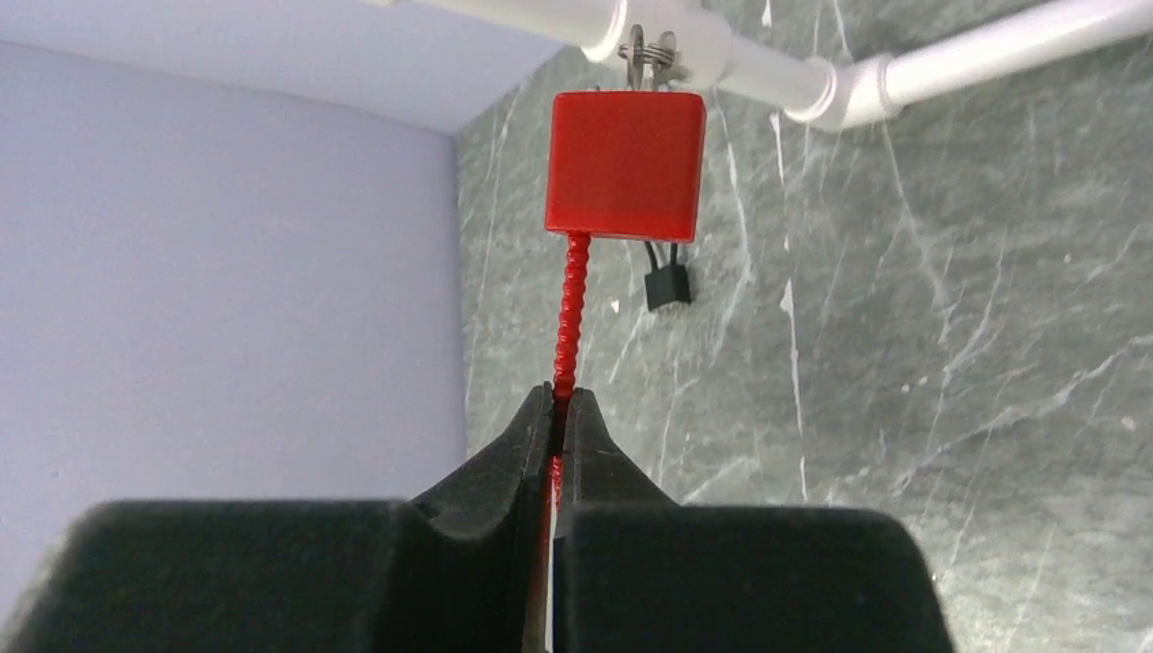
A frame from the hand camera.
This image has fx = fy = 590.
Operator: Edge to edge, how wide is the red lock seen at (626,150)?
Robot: Maybe 3.2 cm.
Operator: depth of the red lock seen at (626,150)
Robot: It's 12.3 cm away.
